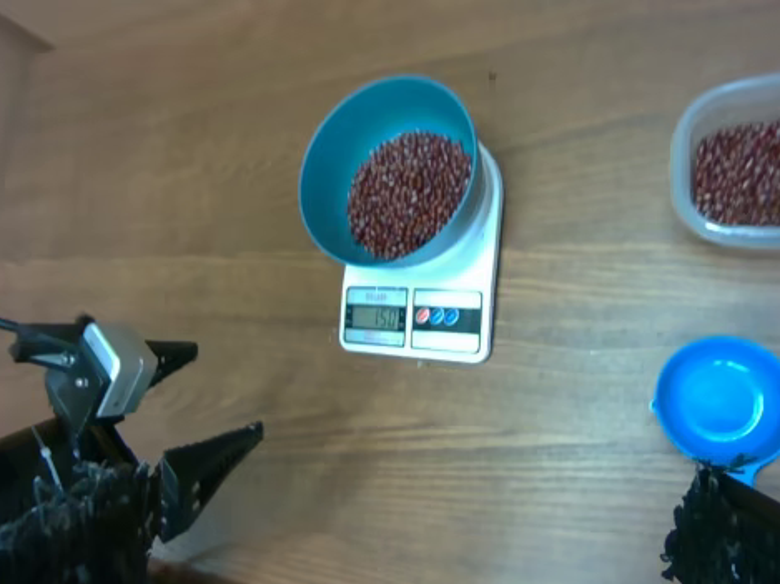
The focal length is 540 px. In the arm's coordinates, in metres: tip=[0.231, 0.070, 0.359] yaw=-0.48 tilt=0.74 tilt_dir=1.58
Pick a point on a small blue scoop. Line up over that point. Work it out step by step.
Small blue scoop: at (727, 401)
Going straight down, the gripper lands at: (610, 432)
Error right in the image ≈ 0.084 m
Error up in the image ≈ 0.023 m
Image right, in the arm's axes = (cos(yaw), sin(yaw)) = (cos(-0.48), sin(-0.48)) = (0.887, -0.462)
Image up, in the arm's axes = (-sin(yaw), cos(yaw)) = (0.462, 0.887)
Move = error right × image right + error up × image up = 0.084 × (0.887, -0.462) + 0.023 × (0.462, 0.887) = (0.085, -0.018) m
Goal = tip + move = (0.231, 0.070) + (0.085, -0.018) = (0.316, 0.052) m
Length of the move = √(0.085² + (-0.018)²) = 0.087 m
Lined up to begin with (within 0.02 m)? 0.087 ≥ 0.02, so no
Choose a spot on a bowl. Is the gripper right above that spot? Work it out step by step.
Bowl: at (406, 102)
Going straight down, the gripper lands at: (610, 432)
Error right in the image ≈ -0.148 m
Error up in the image ≈ 0.282 m
Image right, in the arm's axes = (cos(yaw), sin(yaw)) = (cos(-0.48), sin(-0.48)) = (0.887, -0.462)
Image up, in the arm's axes = (-sin(yaw), cos(yaw)) = (0.462, 0.887)
Move = error right × image right + error up × image up = -0.148 × (0.887, -0.462) + 0.282 × (0.462, 0.887) = (-0.001, 0.319) m
Goal = tip + move = (0.231, 0.070) + (-0.001, 0.319) = (0.230, 0.389) m
Length of the move = √((-0.001)² + 0.319²) = 0.319 m
Lined up (within 0.02 m)? 0.319 ≥ 0.02, so no
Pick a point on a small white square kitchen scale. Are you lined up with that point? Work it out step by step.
Small white square kitchen scale: at (418, 308)
Going straight down, the gripper lands at: (610, 432)
Error right in the image ≈ -0.161 m
Error up in the image ≈ 0.109 m
Image right, in the arm's axes = (cos(yaw), sin(yaw)) = (cos(-0.48), sin(-0.48)) = (0.887, -0.462)
Image up, in the arm's axes = (-sin(yaw), cos(yaw)) = (0.462, 0.887)
Move = error right × image right + error up × image up = -0.161 × (0.887, -0.462) + 0.109 × (0.462, 0.887) = (-0.092, 0.171) m
Goal = tip + move = (0.231, 0.070) + (-0.092, 0.171) = (0.139, 0.241) m
Length of the move = √((-0.092)² + 0.171²) = 0.194 m
Lined up (within 0.02 m)? 0.194 ≥ 0.02, so no
